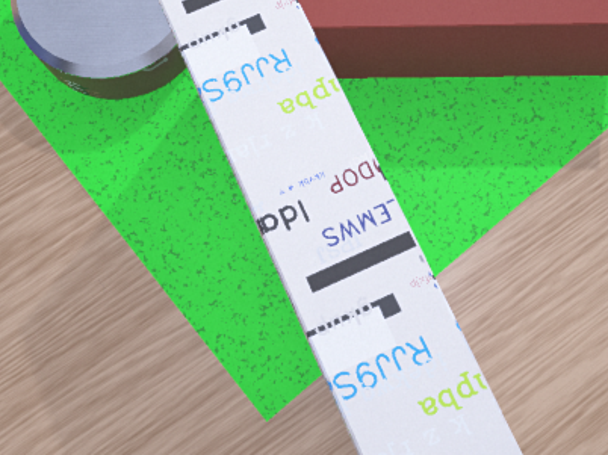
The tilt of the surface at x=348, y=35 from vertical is 0 deg.
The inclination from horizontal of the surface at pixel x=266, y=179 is 0 deg.
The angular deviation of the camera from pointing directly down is 10 deg.
